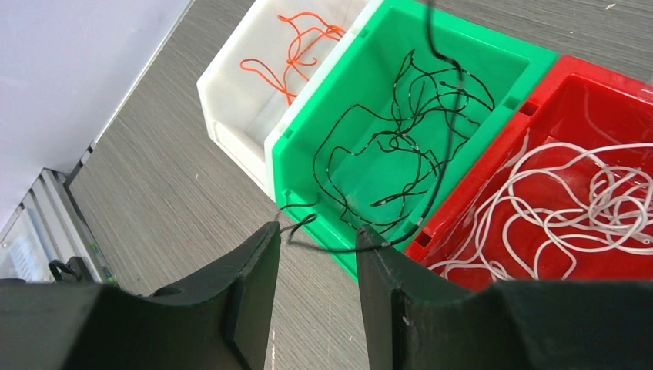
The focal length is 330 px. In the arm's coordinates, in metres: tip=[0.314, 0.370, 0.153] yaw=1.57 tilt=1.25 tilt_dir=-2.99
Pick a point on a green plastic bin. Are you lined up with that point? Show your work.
Green plastic bin: at (509, 63)
Going straight down, the gripper lands at: (391, 263)
Error right in the image ≈ 0.098 m
Error up in the image ≈ 0.101 m
Image right, in the arm's axes = (cos(yaw), sin(yaw)) = (cos(1.57), sin(1.57)) = (0.001, 1.000)
Image up, in the arm's axes = (-sin(yaw), cos(yaw)) = (-1.000, 0.001)
Move = error right × image right + error up × image up = 0.098 × (0.001, 1.000) + 0.101 × (-1.000, 0.001) = (-0.101, 0.098) m
Goal = tip + move = (0.314, 0.370) + (-0.101, 0.098) = (0.213, 0.468) m
Distance to move = √((-0.101)² + 0.098²) = 0.141 m
Lined up (within 0.02 m)? 0.141 ≥ 0.02, so no
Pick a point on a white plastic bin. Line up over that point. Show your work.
White plastic bin: at (248, 113)
Going straight down, the gripper lands at: (391, 263)
Error right in the image ≈ -0.138 m
Error up in the image ≈ 0.163 m
Image right, in the arm's axes = (cos(yaw), sin(yaw)) = (cos(1.57), sin(1.57)) = (0.001, 1.000)
Image up, in the arm's axes = (-sin(yaw), cos(yaw)) = (-1.000, 0.001)
Move = error right × image right + error up × image up = -0.138 × (0.001, 1.000) + 0.163 × (-1.000, 0.001) = (-0.163, -0.138) m
Goal = tip + move = (0.314, 0.370) + (-0.163, -0.138) = (0.151, 0.232) m
Distance to move = √((-0.163)² + (-0.138)²) = 0.214 m
Lined up to begin with (within 0.02 m)? 0.214 ≥ 0.02, so no
